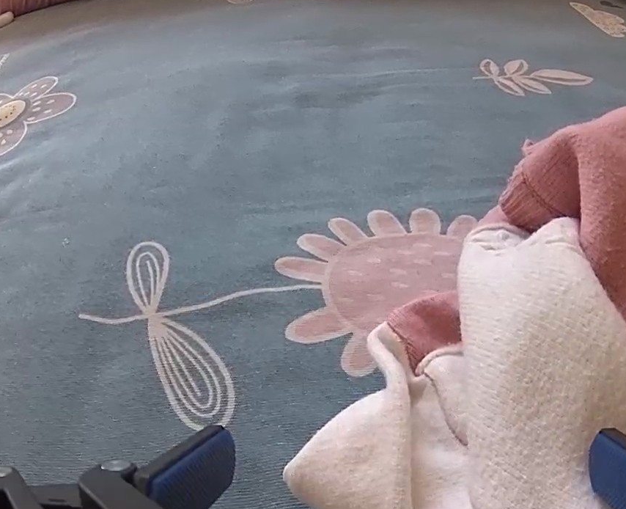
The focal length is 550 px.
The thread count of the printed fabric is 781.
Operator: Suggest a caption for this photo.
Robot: A gripper reaches toward a pink and cream garment on a floral sheet.
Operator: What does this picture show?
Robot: It shows a crumpled pink and cream piece of clothing lying on a blue-grey fabric printed with pale flowers and leaves, with the dark blue tips of a gripper at the bottom.
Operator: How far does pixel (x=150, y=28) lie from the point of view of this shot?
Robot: about 648 millimeters
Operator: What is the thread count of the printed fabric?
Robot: 781
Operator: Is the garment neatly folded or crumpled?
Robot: The garment is crumpled.
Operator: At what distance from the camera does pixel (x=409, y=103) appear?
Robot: about 450 millimeters
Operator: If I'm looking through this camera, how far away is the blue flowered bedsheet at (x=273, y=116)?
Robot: about 443 millimeters
